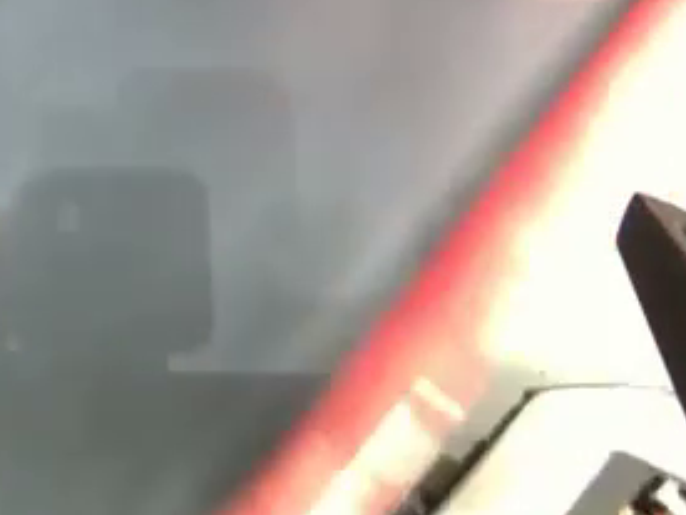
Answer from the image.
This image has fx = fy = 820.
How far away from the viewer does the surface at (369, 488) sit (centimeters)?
21.9 centimeters
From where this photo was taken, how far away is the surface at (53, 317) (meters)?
0.191 meters
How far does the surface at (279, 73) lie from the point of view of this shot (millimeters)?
216 millimeters
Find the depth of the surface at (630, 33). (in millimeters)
230 millimeters
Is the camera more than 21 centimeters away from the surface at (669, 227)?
No
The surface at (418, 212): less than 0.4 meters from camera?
Yes
